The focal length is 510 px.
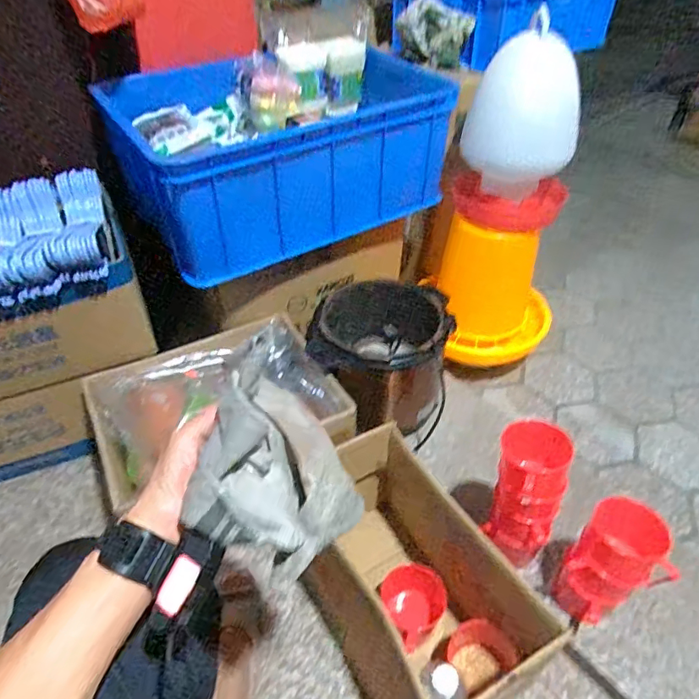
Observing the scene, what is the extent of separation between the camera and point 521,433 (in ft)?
2.452

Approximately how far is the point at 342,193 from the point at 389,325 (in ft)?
1.055

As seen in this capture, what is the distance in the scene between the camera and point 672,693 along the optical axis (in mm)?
731

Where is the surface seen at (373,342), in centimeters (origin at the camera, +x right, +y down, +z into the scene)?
(5.4, -1.6, 113.9)

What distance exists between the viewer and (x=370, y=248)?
1.130 meters

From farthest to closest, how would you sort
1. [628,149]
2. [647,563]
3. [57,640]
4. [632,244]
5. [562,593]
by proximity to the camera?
[628,149]
[632,244]
[562,593]
[647,563]
[57,640]

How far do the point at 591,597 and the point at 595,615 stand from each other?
0.032 m

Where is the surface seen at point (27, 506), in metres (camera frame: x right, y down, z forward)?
(-0.640, 0.312, 1.015)

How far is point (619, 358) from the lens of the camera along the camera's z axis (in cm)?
130.2

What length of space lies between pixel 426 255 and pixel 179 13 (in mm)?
760

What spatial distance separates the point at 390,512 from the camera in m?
0.960

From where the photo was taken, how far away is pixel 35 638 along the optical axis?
35.1 cm

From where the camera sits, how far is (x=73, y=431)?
1.047m

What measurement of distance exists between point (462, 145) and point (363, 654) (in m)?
0.946

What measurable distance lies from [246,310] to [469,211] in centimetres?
51.5

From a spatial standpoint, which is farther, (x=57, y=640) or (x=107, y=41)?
(x=107, y=41)

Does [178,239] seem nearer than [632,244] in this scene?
Yes

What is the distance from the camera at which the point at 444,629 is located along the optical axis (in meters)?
0.817

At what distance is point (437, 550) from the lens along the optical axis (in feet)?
2.736

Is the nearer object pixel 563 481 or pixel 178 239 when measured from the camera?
pixel 563 481

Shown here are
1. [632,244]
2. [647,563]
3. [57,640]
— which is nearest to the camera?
[57,640]

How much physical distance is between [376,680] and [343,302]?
2.249ft

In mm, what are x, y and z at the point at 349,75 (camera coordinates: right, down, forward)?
(-1, -598, 1116)
